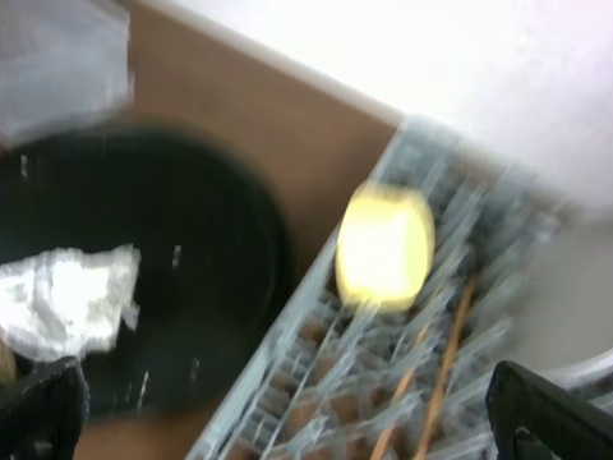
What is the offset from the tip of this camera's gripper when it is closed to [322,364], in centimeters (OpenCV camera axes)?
(2.0, 8.9, 28.8)

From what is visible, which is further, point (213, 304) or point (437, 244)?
point (437, 244)

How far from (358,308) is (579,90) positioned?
0.43 meters

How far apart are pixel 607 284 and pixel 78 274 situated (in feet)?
1.47

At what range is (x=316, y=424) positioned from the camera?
1.127 ft

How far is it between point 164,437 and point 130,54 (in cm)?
56.1

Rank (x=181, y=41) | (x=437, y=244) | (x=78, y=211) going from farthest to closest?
(x=181, y=41)
(x=437, y=244)
(x=78, y=211)

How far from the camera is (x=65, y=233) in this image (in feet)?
1.35

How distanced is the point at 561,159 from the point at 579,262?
30.3cm

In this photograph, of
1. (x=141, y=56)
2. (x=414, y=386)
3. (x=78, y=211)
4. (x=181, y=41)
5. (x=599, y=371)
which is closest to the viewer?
(x=599, y=371)

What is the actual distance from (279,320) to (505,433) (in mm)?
218

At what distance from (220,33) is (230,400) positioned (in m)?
0.67

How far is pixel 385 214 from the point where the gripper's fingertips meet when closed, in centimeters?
27.7

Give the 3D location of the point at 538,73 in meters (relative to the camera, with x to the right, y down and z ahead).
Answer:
(0.311, -0.211, 0.572)

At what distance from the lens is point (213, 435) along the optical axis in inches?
9.74

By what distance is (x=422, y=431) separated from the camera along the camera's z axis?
1.171 ft

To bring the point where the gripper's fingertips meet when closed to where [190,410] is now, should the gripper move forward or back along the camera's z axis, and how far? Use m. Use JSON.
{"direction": "forward", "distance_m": 0.245}

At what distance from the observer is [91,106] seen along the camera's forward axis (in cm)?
52.7

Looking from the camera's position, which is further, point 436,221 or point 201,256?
point 436,221

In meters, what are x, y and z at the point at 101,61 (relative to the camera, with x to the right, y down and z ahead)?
(-0.253, -0.207, 0.492)

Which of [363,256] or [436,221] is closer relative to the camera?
[363,256]

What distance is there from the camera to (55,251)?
1.297ft

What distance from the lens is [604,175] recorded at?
2.032 feet

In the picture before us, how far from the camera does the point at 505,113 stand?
2.044 feet

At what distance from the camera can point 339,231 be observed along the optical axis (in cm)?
36.2

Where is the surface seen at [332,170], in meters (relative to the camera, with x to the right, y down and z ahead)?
(0.035, -0.082, 0.574)

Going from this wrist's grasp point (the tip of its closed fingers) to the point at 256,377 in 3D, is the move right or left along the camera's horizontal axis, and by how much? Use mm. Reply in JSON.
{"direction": "left", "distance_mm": 28}
